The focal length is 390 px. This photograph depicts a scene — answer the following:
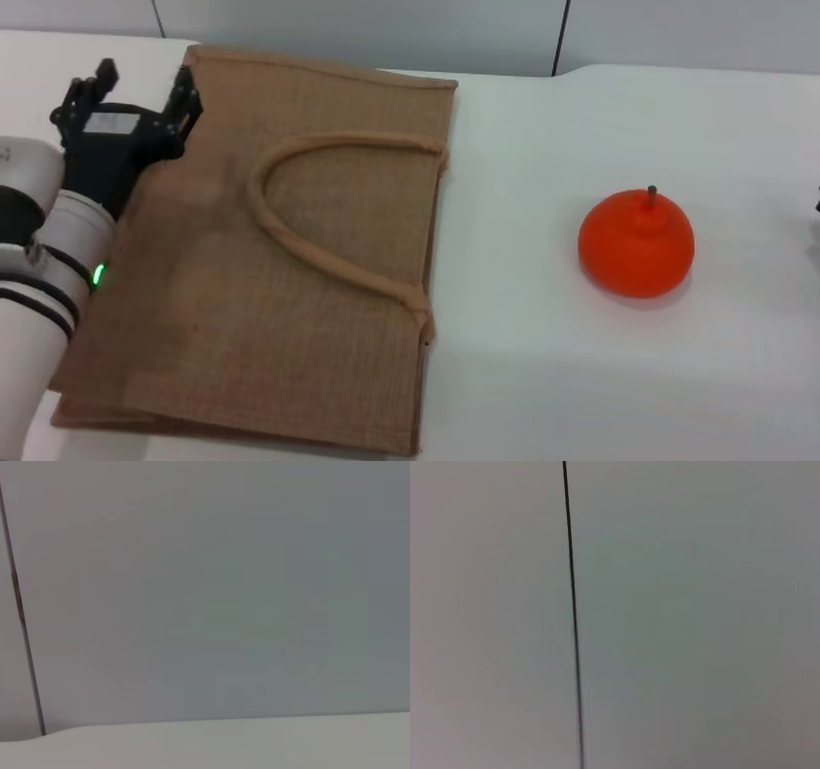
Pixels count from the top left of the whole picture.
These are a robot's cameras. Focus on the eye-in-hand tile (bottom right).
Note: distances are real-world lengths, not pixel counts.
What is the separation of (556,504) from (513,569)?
0.078 metres

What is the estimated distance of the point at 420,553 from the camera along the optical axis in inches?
15.42

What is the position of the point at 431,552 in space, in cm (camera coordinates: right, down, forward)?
(-17.9, -6.4, 39.2)

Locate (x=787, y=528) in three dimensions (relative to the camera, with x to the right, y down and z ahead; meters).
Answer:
(0.185, -0.092, 0.413)

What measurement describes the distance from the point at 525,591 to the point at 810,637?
292 millimetres

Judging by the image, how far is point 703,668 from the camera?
387 millimetres

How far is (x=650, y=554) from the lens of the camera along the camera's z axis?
1.334ft

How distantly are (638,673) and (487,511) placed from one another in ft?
0.722

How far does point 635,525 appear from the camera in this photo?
1.347 ft

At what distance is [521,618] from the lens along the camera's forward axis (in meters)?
0.390

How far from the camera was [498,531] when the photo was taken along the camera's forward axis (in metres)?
0.393

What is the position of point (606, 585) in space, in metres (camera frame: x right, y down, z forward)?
(-0.004, -0.031, 0.395)

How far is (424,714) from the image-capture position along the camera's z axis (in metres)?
0.379

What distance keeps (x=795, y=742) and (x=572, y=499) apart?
0.334m

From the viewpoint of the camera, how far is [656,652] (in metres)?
0.387

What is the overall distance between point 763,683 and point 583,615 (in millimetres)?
191

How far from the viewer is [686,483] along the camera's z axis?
0.426 metres

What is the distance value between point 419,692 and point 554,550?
191 millimetres
